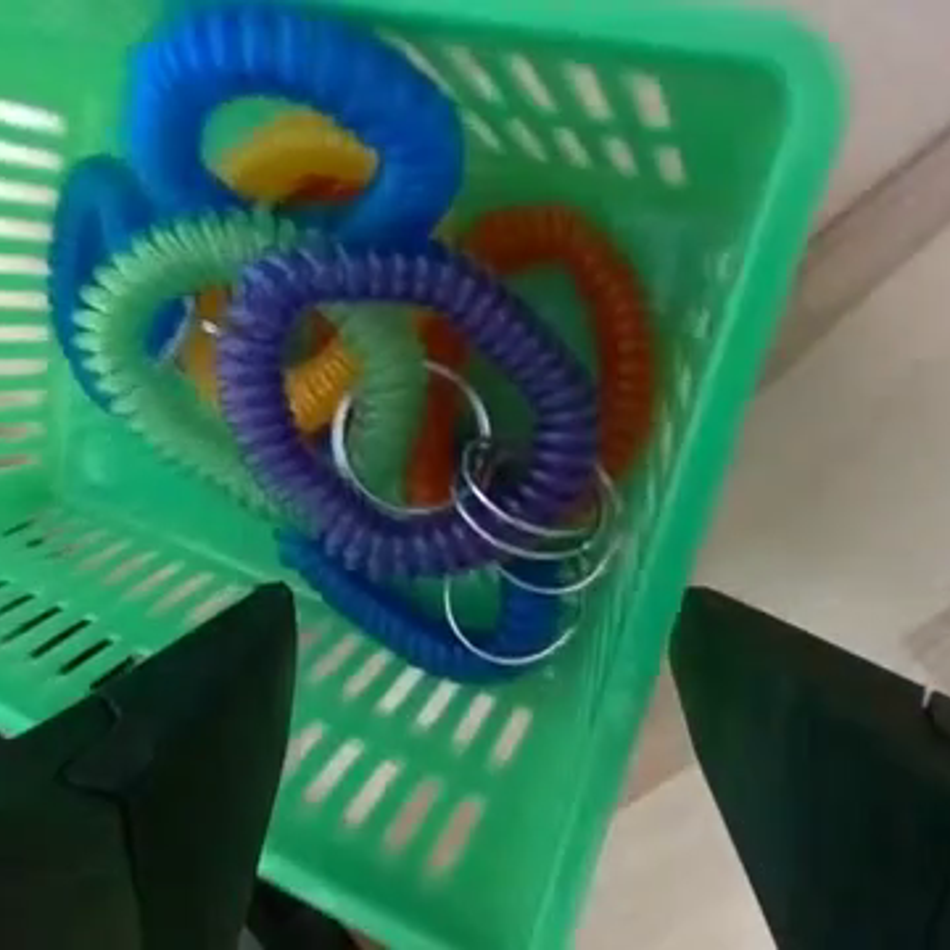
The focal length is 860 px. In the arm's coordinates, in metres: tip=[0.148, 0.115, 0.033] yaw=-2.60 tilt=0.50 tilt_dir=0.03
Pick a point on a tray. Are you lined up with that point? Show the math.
Tray: pixel (724, 344)
Going straight down, the gripper lands at: (561, 580)
Error right in the picture ≈ 0.028 m
Error up in the picture ≈ 0.035 m
Picture right, in the arm's axes = (cos(yaw), sin(yaw)) = (cos(-2.60), sin(-2.60)) = (-0.857, -0.516)
Picture up, in the arm's axes = (-sin(yaw), cos(yaw)) = (0.516, -0.857)
Move = error right × picture right + error up × picture up = 0.028 × (-0.857, -0.516) + 0.035 × (0.516, -0.857) = (-0.006, -0.044) m
Target = tip + move = (0.148, 0.115) + (-0.006, -0.044) = (0.142, 0.071) m
Distance to move = √((-0.006)² + (-0.044)²) = 0.044 m
Lined up (within 0.02 m)? 0.044 ≥ 0.02, so no
